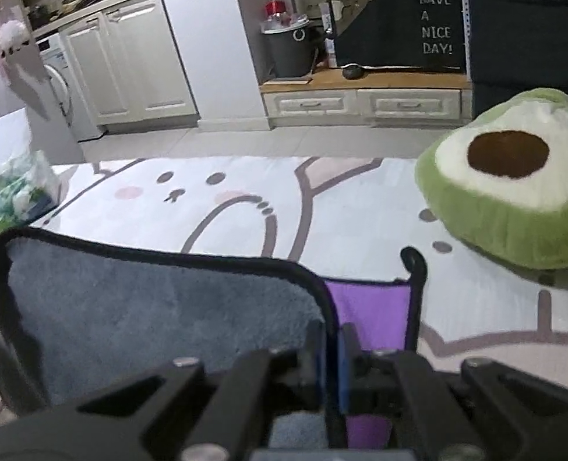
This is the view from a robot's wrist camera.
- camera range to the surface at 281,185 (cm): 47.7
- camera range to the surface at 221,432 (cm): 6.4
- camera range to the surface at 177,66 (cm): 222.0
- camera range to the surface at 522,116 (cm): 31.7
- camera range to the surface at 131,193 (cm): 54.9
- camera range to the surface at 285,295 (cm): 18.1
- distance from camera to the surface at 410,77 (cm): 184.0
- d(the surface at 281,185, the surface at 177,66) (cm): 202.9
